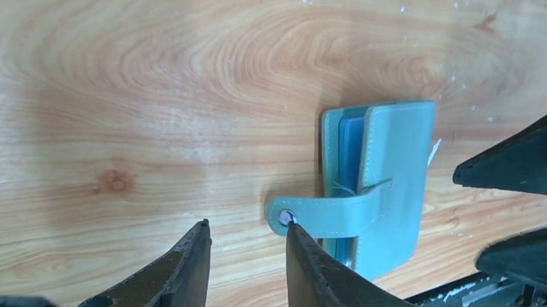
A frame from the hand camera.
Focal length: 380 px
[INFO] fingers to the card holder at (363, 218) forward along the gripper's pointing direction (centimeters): 2.8
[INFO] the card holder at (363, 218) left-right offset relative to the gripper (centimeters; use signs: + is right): +5.9
